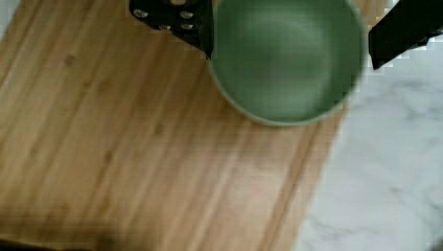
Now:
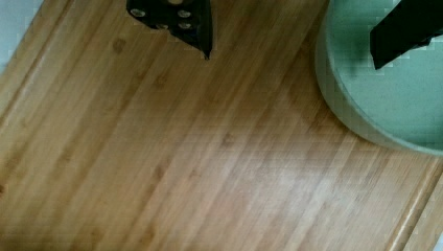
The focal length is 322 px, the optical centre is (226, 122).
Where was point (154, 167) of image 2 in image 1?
[104, 153]
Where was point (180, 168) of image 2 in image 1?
[124, 152]
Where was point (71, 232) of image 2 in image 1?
[44, 206]
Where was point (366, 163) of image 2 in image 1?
[261, 138]
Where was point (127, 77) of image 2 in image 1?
[78, 85]
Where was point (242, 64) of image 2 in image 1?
[167, 70]
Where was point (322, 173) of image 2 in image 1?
[229, 147]
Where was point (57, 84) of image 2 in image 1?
[24, 94]
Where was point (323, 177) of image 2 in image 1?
[230, 150]
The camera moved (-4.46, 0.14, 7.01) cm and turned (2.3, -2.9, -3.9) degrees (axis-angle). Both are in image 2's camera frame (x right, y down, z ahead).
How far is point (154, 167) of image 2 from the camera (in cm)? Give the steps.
Match in image 1: (104, 153)
Lens distortion: small
With the camera's turn undone = (104, 153) rotated by (-2.3, 2.9, 3.9) degrees = (120, 158)
Shift in x = 120 - 154 = -34 px
Pixels from centre = 120 - 226 = -106 px
Depth = (focal length * move right - pixels from centre * move ahead) / shift = (322 * (-4.46) - (-106) * 7.01) / (-34) = (-1436.12 - (-743.06)) / (-34) = -693.06 / (-34) = 20.4 cm
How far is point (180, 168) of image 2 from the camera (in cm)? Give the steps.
Match in image 1: (124, 152)
Lens distortion: small
With the camera's turn undone = (124, 152) rotated by (-2.3, 2.9, 3.9) degrees = (139, 158)
Shift in x = 139 - 180 = -41 px
Pixels from centre = 139 - 226 = -87 px
Depth = (focal length * move right - pixels from centre * move ahead) / shift = (322 * (-4.46) - (-87) * 7.01) / (-41) = (-1436.12 - (-609.87)) / (-41) = -826.25 / (-41) = 20.2 cm
